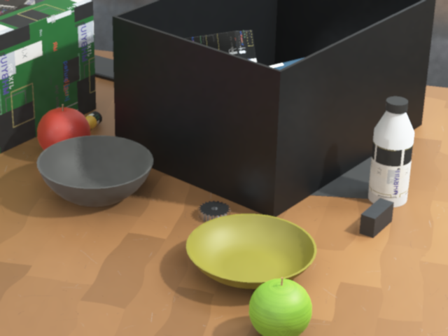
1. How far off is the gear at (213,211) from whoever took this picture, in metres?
It's about 1.61 meters away.
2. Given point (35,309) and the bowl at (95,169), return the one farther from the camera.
the bowl at (95,169)
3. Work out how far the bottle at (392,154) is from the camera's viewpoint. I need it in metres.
Around 1.61 meters.
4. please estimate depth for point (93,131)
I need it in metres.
Estimated at 1.85 meters.
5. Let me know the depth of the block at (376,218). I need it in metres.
The camera is 1.57 meters from the block at (376,218).
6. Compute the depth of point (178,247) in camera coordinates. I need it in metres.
Looks like 1.55 meters.
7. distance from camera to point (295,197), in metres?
That's 1.65 meters.
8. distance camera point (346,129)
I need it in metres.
That's 1.70 meters.
